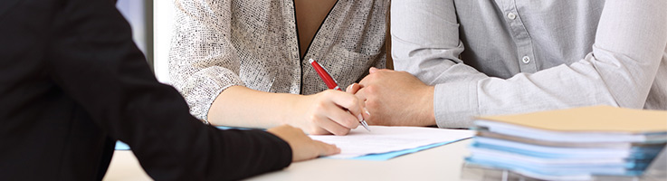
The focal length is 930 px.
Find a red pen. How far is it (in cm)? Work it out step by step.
Pixel: (330, 82)
Opposite edges: (310, 59), (369, 130)
Apparent span = sqrt((369 - 310)^2 + (130 - 59)^2) = 92 px
True span ≈ 14.8 cm
Depth = focal length * true span / apparent span = 930 * 14.8 / 92 = 149.6 cm
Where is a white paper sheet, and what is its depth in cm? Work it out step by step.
Pixel: (390, 138)
Opposite edges: (310, 137), (473, 133)
Apparent span = sqrt((473 - 310)^2 + (137 - 133)^2) = 163 px
True span ≈ 21.6 cm
Depth = focal length * true span / apparent span = 930 * 21.6 / 163 = 123.2 cm
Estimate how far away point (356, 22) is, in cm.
184.4
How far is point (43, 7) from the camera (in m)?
0.912
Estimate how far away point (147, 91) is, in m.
0.924
